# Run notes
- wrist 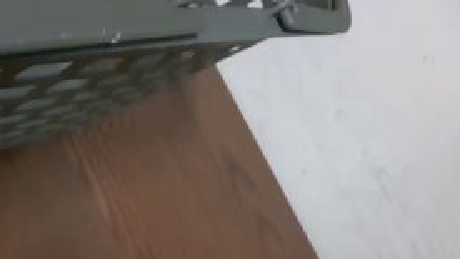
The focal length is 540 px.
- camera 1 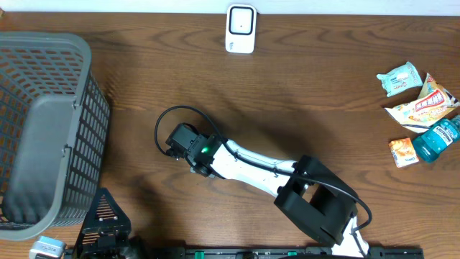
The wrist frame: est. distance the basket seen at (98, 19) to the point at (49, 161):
35.6cm.
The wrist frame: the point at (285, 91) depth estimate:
77.5cm.
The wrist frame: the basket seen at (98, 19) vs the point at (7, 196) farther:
The point at (7, 196).
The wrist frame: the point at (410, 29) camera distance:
69.5cm.
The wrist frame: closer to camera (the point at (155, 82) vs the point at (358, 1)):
The point at (155, 82).
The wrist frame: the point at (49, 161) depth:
48.4cm.
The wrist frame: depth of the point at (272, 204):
75.6cm.
